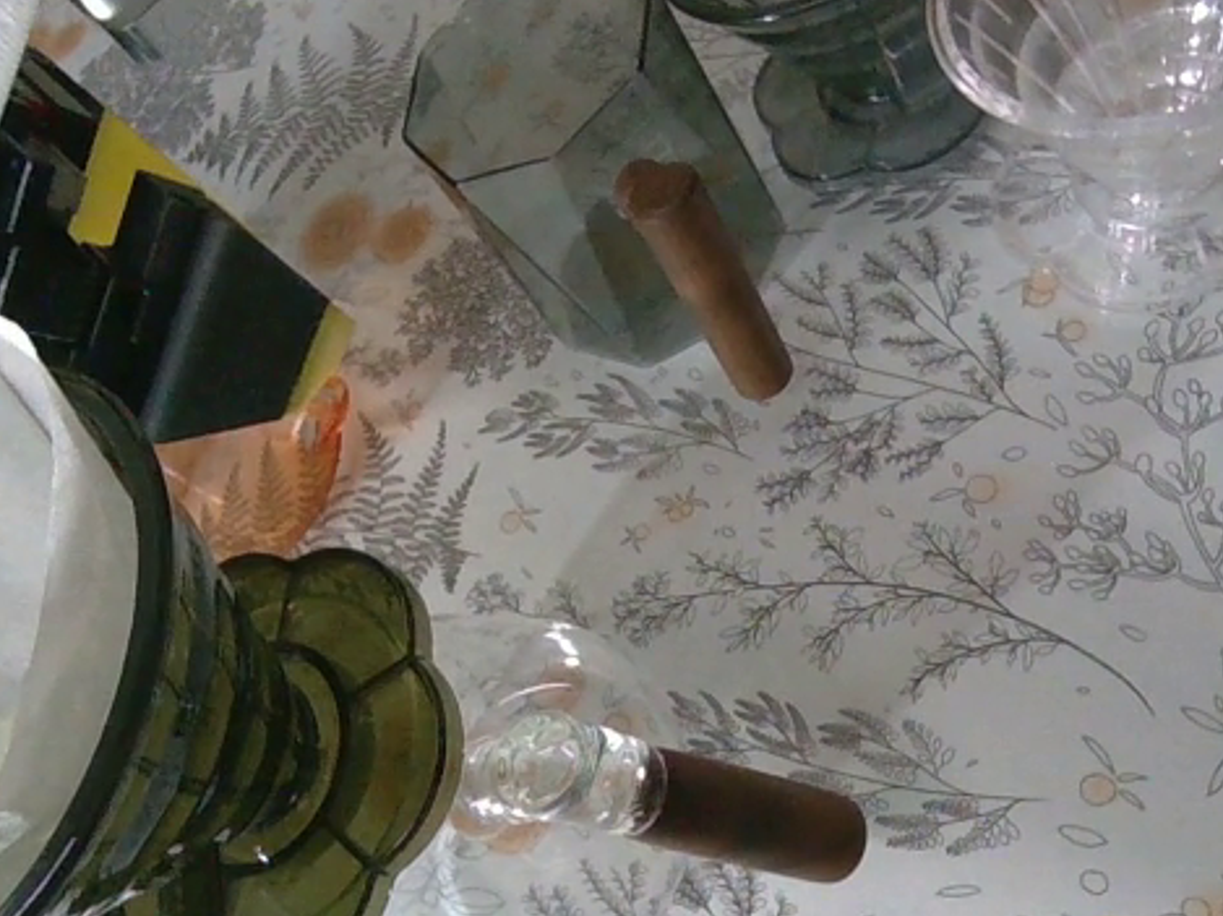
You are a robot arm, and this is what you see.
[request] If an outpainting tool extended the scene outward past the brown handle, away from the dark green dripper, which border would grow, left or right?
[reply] right
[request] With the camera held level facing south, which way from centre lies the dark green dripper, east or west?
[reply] east
